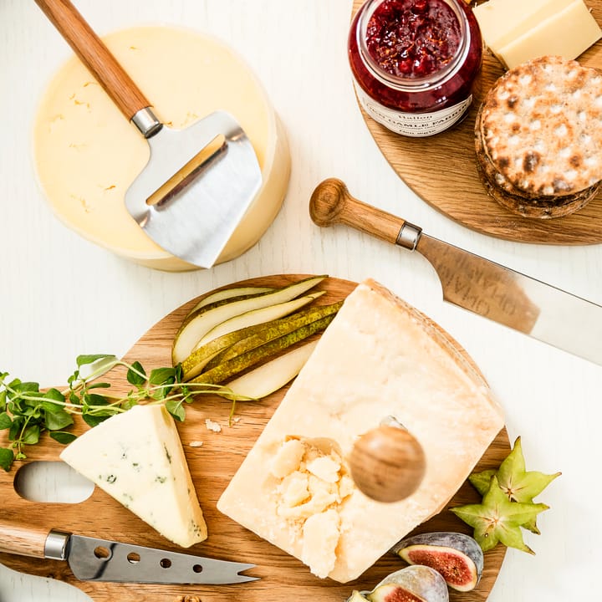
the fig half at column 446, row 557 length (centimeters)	5
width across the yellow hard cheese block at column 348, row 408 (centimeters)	12
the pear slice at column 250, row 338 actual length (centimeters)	11
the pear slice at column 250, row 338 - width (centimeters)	2
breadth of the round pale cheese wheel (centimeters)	14
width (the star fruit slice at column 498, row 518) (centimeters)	5
